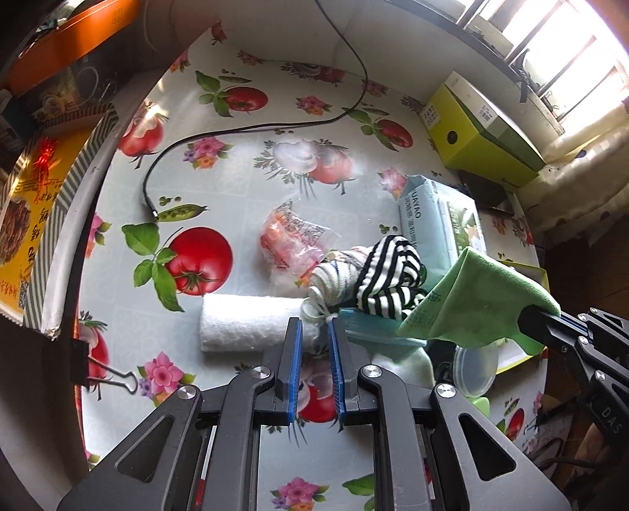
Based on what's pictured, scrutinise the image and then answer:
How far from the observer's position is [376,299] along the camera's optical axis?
180mm

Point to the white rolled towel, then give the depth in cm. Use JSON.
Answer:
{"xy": [248, 322], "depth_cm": 18.6}

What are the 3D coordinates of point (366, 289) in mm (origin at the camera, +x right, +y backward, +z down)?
(41, -181, 19)

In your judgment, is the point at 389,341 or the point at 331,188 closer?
the point at 389,341

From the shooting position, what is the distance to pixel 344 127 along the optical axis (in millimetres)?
317

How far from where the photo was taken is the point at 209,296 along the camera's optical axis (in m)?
0.19

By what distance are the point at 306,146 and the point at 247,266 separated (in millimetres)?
174

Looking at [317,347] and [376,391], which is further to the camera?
[317,347]

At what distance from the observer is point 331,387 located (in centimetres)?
20.6

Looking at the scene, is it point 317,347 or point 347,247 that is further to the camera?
point 347,247

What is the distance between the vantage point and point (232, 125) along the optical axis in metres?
0.27

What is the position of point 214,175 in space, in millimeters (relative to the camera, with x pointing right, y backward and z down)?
(-109, -240, -98)

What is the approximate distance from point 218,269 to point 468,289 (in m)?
0.20

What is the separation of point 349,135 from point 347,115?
0.05 m

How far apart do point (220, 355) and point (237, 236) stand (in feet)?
0.37

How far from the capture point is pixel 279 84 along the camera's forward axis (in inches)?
12.59

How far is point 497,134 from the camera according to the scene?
10.16 inches

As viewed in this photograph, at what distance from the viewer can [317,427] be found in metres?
0.19

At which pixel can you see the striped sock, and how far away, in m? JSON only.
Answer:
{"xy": [389, 271], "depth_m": 0.185}
